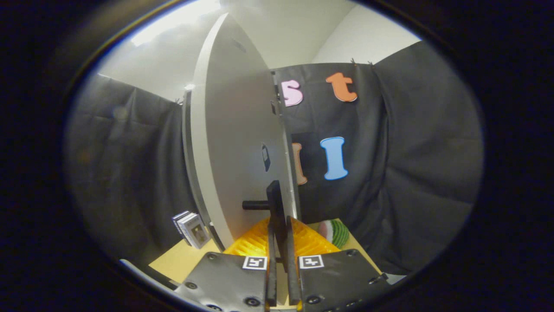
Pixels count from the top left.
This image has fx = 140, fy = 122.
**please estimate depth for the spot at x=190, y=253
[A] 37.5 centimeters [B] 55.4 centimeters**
A

